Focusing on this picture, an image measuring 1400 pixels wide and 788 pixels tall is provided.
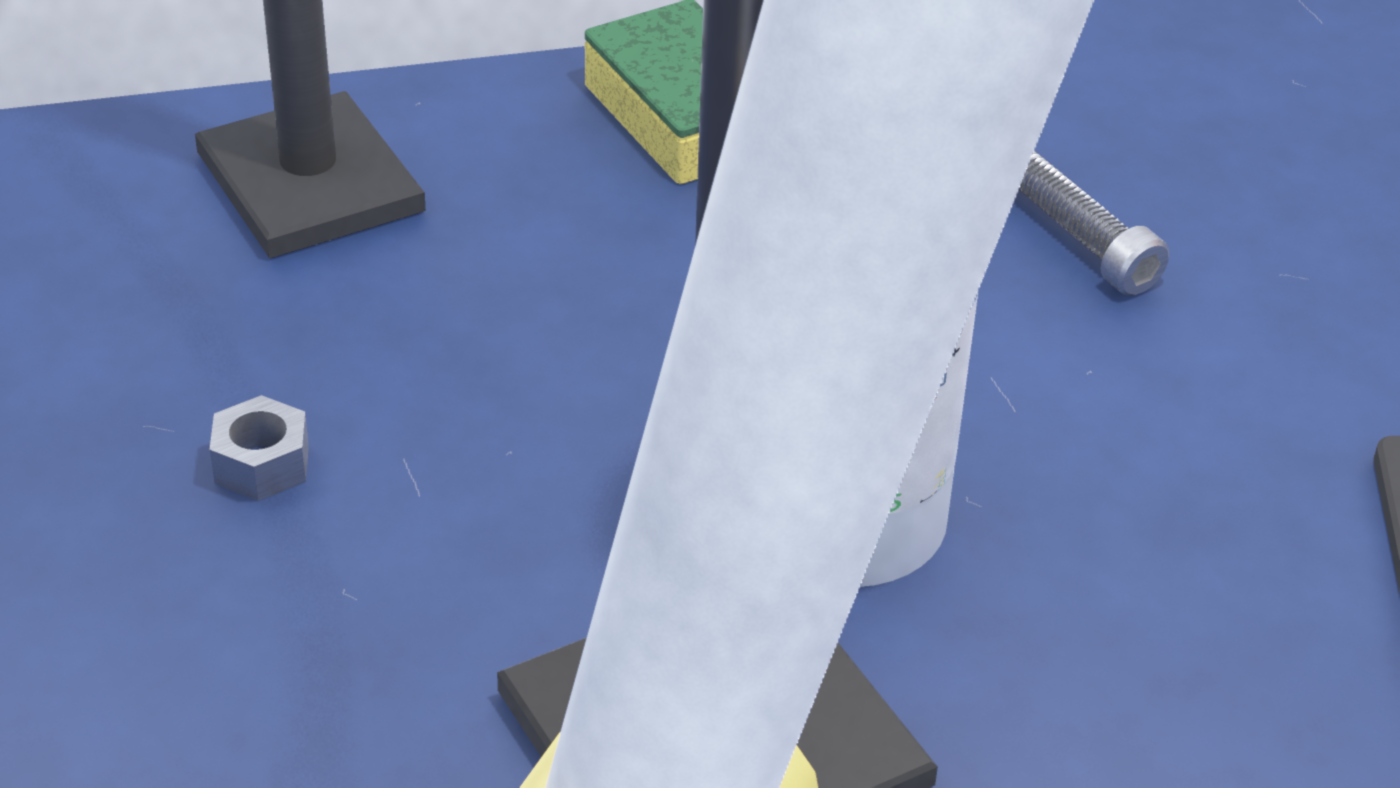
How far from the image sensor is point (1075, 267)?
1175 mm

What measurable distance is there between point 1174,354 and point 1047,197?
10.6 cm

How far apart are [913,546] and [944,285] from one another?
0.52 metres

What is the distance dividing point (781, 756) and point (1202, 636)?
412 mm

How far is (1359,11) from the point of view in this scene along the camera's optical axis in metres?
1.35

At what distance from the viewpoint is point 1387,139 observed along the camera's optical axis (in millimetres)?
1261

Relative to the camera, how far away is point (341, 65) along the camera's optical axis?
165.7cm

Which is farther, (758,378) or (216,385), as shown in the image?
(216,385)

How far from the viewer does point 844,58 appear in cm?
45.9

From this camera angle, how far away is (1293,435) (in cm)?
109.1

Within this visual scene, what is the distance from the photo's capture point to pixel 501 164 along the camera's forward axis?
1.22m

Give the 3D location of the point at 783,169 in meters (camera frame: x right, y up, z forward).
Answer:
(0.016, 0.044, 0.483)

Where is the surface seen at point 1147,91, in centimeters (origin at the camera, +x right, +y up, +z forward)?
(23.3, 15.8, 128.7)

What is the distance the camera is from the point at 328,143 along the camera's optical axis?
1.18m

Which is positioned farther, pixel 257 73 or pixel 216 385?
pixel 257 73

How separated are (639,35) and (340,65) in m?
0.46

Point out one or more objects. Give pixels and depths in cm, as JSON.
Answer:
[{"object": "bolt", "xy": [1097, 229], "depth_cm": 116.2}]

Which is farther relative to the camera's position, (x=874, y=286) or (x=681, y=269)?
(x=681, y=269)
